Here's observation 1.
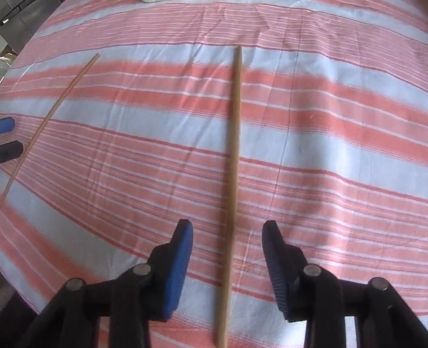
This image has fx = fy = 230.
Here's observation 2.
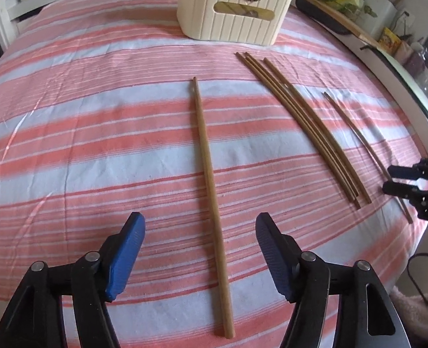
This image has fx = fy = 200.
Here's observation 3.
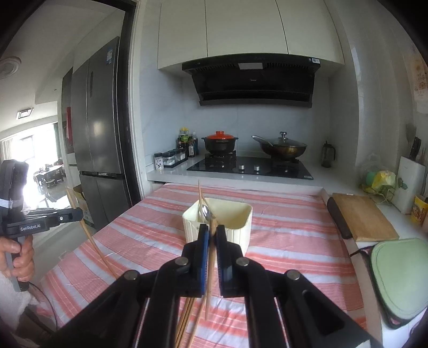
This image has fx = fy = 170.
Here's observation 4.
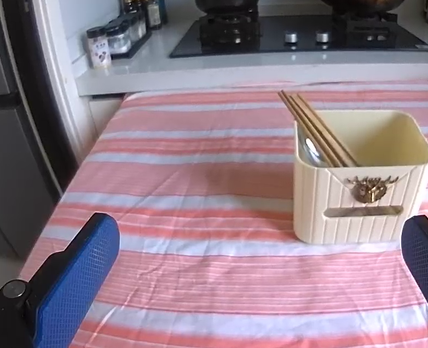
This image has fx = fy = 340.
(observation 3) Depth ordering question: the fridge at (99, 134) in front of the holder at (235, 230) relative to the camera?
No

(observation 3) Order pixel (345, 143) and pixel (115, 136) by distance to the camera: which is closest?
pixel (345, 143)

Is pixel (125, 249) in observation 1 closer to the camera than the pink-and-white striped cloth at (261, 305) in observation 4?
Yes

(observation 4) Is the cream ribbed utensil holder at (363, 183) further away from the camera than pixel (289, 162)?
No

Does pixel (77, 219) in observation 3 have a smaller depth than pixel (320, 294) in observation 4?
Yes

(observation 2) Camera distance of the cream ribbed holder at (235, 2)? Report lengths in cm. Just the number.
20

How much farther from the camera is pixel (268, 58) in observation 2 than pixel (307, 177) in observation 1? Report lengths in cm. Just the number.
12

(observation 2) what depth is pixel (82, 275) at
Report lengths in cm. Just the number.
6

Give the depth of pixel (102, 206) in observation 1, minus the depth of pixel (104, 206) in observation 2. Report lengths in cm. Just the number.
3

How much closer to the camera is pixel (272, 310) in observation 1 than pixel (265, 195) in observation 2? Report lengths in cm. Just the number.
4

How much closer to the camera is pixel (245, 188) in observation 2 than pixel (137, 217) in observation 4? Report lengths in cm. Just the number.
32

